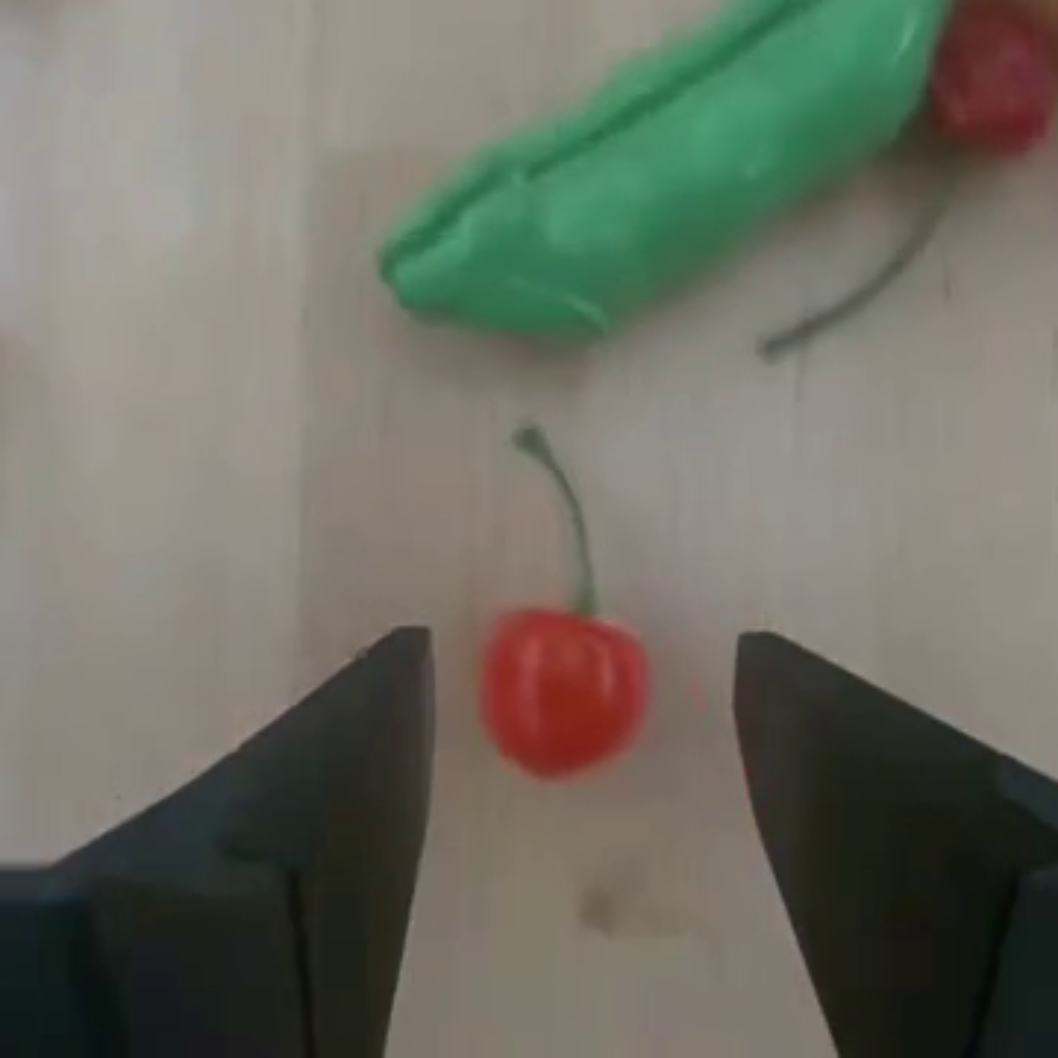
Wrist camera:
Horizontal move in the image needed to bring the red cherry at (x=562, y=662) to the red fruit at (x=994, y=89): right.
For the red fruit at (x=994, y=89) versus the red cherry in the camera frame, the vertical direction is up.
